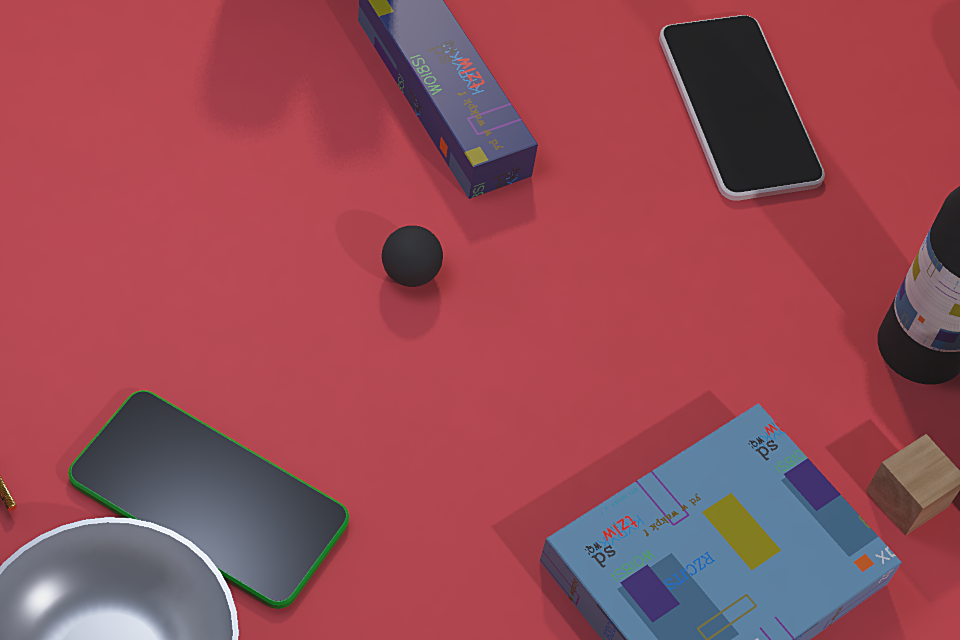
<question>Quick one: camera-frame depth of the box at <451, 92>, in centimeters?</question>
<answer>About 121.5 cm</answer>
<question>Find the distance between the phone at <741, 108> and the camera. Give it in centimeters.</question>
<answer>About 126.9 cm</answer>
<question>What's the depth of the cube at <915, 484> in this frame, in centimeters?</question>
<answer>About 108.0 cm</answer>
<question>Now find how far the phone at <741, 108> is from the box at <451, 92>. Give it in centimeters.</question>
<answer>About 21.2 cm</answer>
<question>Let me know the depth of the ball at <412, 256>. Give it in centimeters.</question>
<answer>About 113.9 cm</answer>
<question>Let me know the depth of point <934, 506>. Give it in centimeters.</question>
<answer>About 108.8 cm</answer>
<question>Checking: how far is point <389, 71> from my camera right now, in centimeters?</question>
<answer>About 126.7 cm</answer>
